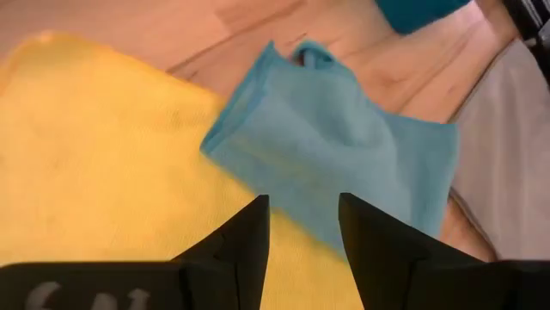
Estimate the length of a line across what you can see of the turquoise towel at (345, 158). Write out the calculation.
Actual size ≈ 20.2 cm
Edge pixels: (234, 93), (442, 216)
Size in the image = √((442 − 234)² + (216 − 93)²) = 242 px
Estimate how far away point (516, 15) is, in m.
0.418
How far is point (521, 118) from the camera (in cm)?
37.7
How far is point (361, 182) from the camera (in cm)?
21.6
